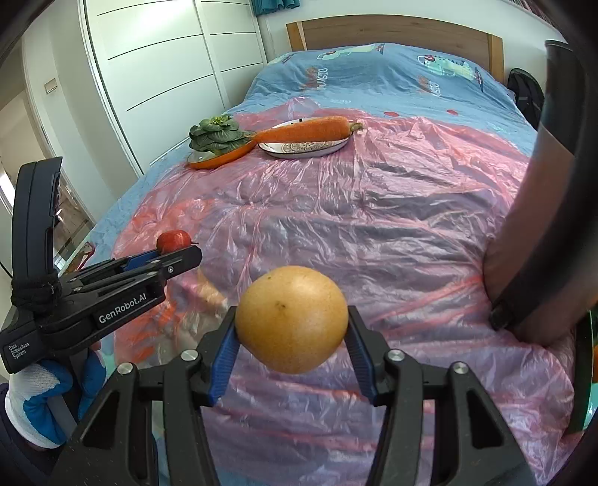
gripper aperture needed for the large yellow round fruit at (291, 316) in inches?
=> 1.9
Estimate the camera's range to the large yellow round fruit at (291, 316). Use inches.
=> 3.4
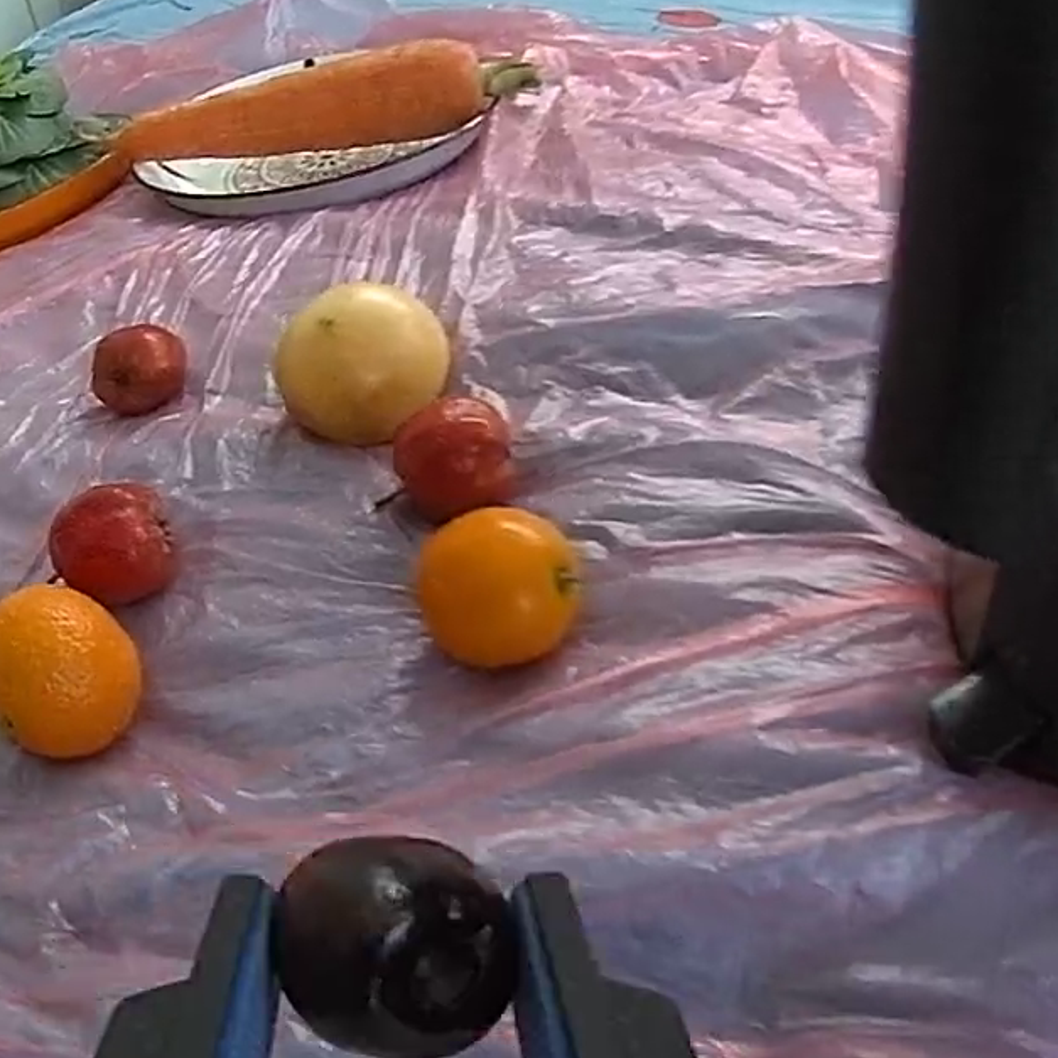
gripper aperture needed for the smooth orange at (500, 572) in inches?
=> 1.5
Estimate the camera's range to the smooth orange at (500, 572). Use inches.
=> 9.3
